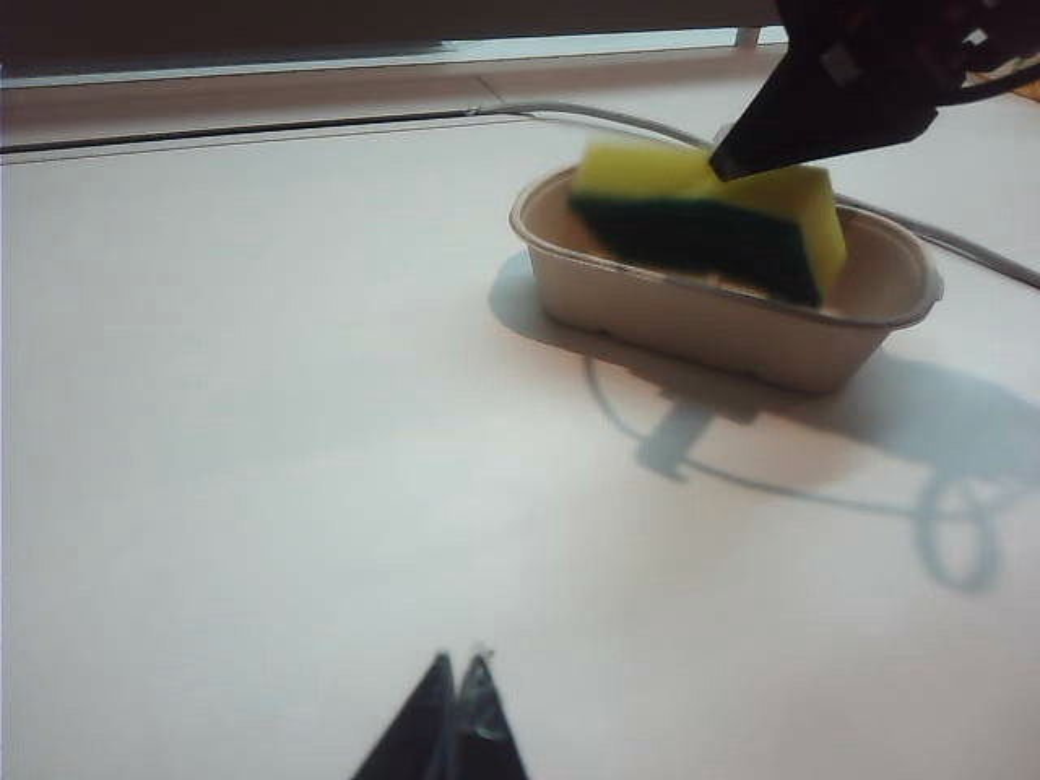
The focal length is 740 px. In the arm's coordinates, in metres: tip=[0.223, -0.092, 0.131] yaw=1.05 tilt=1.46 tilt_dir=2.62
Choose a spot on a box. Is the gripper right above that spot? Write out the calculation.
Box: pixel (699, 317)
Where the gripper would land: below the image
Error right in the image ≈ 0.081 m
Error up in the image ≈ 0.222 m
Image right, in the arm's axes = (cos(yaw), sin(yaw)) = (cos(1.05), sin(1.05)) = (0.498, 0.867)
Image up, in the arm's axes = (-sin(yaw), cos(yaw)) = (-0.867, 0.498)
Move = error right × image right + error up × image up = 0.081 × (0.498, 0.867) + 0.222 × (-0.867, 0.498) = (-0.152, 0.181) m
Goal = tip + move = (0.223, -0.092) + (-0.152, 0.181) = (0.071, 0.089) m
Distance to move = √((-0.152)² + 0.181²) = 0.236 m
Lined up (within 0.02 m)? 0.236 ≥ 0.02, so no
